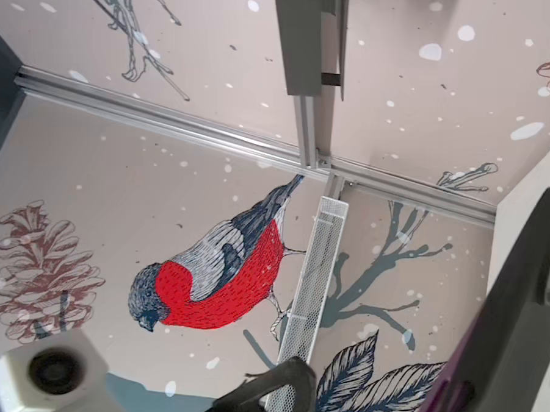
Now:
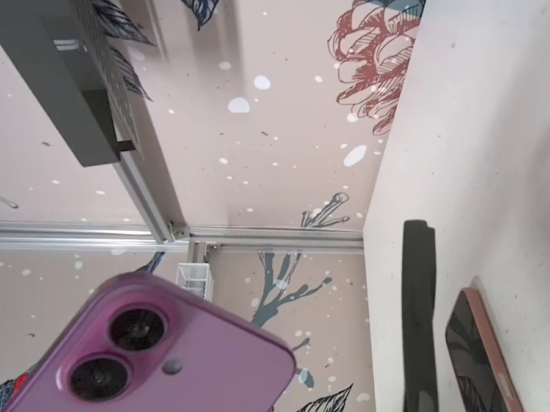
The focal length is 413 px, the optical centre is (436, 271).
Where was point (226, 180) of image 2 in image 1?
[384, 122]
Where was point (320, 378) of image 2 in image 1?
[421, 343]
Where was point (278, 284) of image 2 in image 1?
[400, 237]
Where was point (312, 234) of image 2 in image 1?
[444, 195]
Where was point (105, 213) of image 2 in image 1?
[260, 125]
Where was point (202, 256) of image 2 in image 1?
[339, 191]
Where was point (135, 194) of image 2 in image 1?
[300, 116]
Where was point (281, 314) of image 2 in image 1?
[397, 268]
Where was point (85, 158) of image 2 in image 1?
[293, 87]
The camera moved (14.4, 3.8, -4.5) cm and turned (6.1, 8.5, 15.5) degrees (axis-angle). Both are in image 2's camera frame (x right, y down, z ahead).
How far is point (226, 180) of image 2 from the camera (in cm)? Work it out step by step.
Same point in image 1: (384, 122)
Lens distortion: small, but non-square pixels can throw off triangulation
Depth by eye ≈ 78.3 cm
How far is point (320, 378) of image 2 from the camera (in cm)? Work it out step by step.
Same point in image 1: (421, 343)
Lens distortion: small, but non-square pixels can throw off triangulation
Depth by eye ≈ 87.5 cm
